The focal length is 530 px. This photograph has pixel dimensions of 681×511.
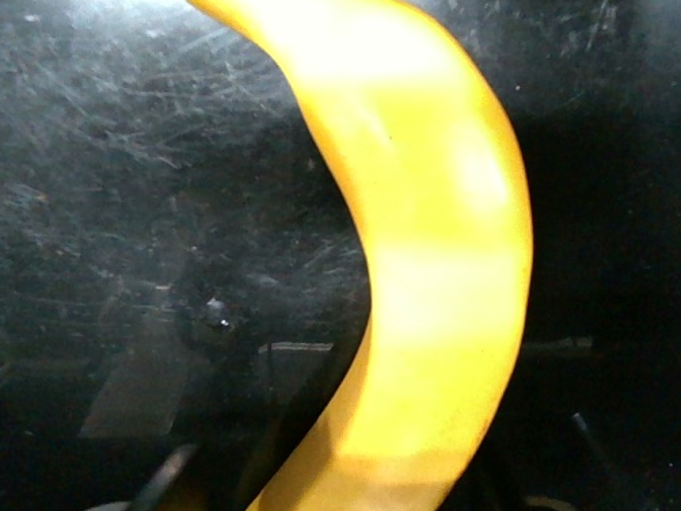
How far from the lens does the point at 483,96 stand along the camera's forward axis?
3.95 inches

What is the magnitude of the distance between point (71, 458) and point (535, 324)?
0.151m

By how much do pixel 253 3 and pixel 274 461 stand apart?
0.131 meters

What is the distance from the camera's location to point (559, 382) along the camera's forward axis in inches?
5.96

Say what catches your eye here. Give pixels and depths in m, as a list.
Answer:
- banana (409, 296): 0.106 m
- box (71, 201): 0.142 m

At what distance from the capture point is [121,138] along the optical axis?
0.135 m

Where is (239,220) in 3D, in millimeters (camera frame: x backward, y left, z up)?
(-141, 26, 9)

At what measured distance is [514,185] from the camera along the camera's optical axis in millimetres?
100

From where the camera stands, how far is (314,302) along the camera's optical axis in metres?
0.148

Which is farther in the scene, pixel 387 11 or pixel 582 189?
pixel 582 189

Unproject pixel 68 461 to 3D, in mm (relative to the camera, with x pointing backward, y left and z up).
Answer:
(-173, 88, -67)

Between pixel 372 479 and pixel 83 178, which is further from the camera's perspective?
pixel 83 178

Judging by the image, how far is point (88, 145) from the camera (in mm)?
136

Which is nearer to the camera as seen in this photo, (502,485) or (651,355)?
(502,485)

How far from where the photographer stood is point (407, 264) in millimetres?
105

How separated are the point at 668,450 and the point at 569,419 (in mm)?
34

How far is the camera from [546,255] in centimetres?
13.8

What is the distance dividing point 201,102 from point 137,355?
7.6cm
